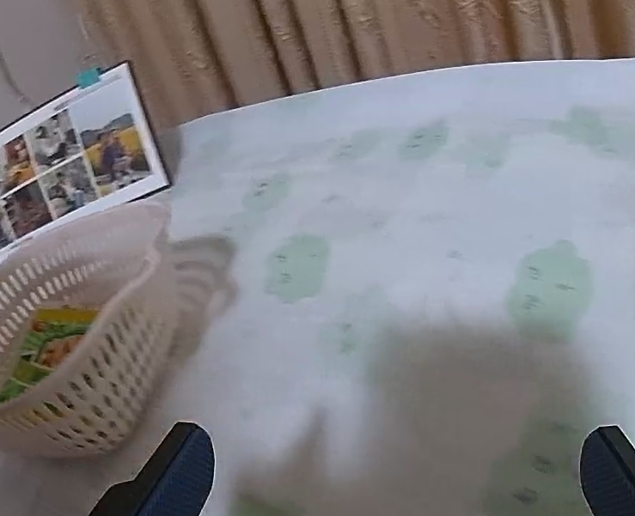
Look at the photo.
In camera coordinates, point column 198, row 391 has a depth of 26 centimetres.
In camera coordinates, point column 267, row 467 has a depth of 21 centimetres.
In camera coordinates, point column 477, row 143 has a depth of 38 centimetres.
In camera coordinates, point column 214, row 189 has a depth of 48 centimetres.
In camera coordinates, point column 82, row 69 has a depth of 120 centimetres.
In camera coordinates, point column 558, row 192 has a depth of 30 centimetres.
